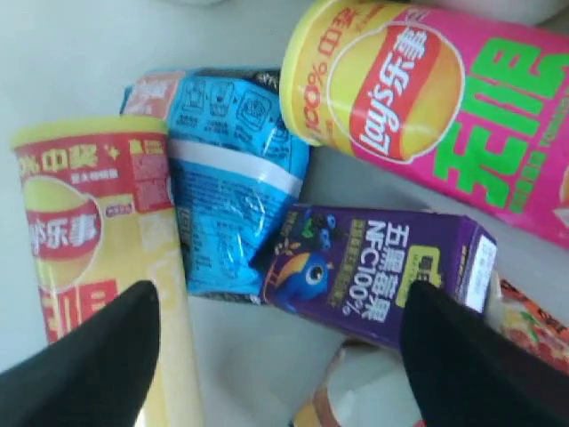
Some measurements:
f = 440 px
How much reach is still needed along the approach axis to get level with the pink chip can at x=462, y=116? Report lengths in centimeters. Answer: 3.5
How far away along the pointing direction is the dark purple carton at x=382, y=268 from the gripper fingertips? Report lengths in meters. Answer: 0.037
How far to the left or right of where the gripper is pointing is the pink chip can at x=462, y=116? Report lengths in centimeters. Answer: 5.7 right
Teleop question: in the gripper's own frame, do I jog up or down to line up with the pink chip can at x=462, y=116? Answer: up
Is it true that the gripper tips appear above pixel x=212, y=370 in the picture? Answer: yes
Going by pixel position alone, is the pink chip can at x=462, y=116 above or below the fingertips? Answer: above
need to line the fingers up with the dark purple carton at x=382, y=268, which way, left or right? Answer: right
